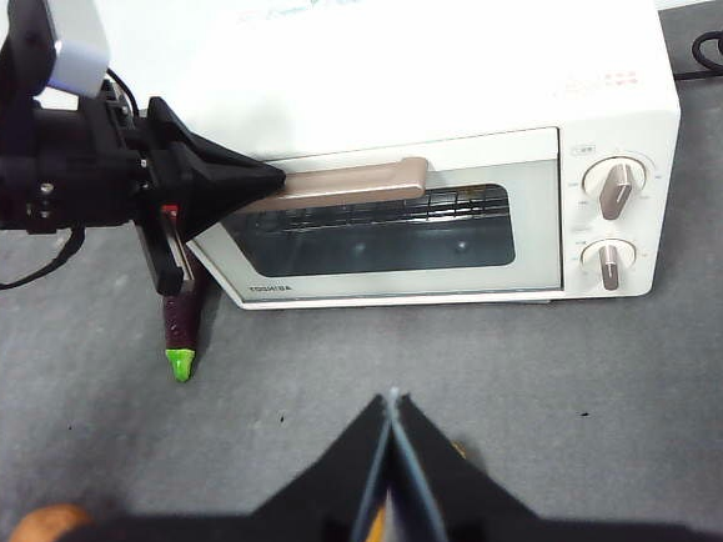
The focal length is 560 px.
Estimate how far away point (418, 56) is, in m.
0.39
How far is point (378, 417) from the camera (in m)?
0.11
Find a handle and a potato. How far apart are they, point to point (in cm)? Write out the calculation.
Handle: pixel (355, 184), depth ≈ 35.2 cm
Potato: pixel (40, 536), depth ≈ 40.9 cm
Offset across the image ≈ 33.8 cm
Depth offset = 40.9 - 35.2 = 5.7 cm
Straight-line distance = sqrt(offset across the image^2 + depth offset^2) = sqrt(33.8^2 + 5.7^2) = 34.3 cm
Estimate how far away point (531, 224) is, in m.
0.40
